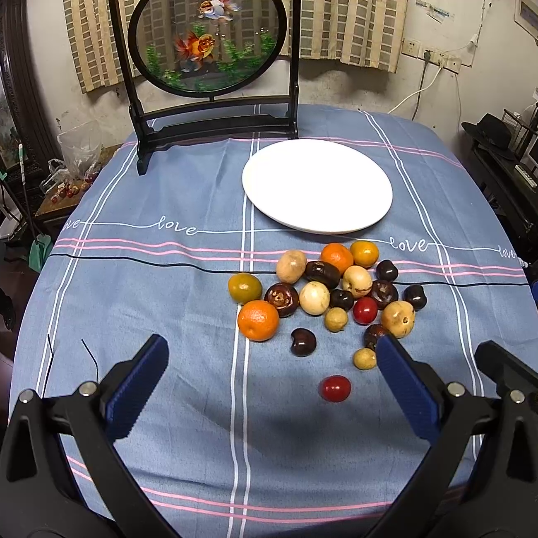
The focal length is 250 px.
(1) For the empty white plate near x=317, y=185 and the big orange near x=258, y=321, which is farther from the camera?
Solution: The empty white plate is farther.
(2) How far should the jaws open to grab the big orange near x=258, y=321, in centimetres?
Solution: Maybe 4.6 cm.
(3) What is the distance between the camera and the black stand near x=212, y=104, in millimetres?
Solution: Roughly 446 mm from the viewpoint.
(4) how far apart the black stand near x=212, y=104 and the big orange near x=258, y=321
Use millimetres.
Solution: Just about 445 mm.
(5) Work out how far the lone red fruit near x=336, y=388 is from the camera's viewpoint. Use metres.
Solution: About 0.233 m from the camera.
